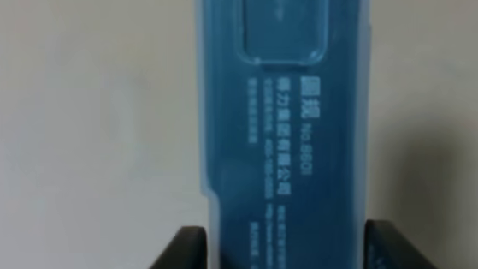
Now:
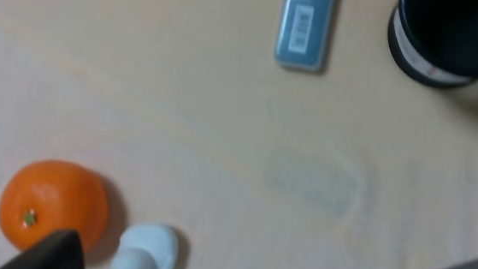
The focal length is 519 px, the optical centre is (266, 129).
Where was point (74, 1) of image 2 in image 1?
out of view
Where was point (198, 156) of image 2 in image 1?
out of view
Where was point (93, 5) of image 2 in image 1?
out of view
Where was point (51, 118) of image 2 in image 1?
out of view
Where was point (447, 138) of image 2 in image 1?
out of view
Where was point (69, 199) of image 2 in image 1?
out of view
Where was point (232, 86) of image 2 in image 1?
out of view
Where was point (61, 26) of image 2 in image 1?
out of view
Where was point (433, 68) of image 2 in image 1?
out of view
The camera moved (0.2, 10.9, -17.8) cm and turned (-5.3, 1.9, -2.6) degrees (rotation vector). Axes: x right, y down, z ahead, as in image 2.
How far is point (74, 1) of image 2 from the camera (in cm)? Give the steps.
Same point in image 1: out of view, so can't triangulate
Estimated depth ≈ 40.5 cm
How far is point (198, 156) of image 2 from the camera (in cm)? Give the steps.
Same point in image 1: out of view, so can't triangulate
Estimated depth ≈ 39.4 cm
